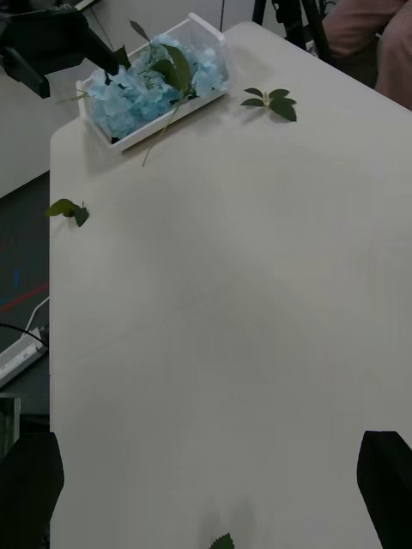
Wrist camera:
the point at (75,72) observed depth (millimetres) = 2234
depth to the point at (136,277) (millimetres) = 587
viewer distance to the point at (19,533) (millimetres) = 83
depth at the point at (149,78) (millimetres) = 868
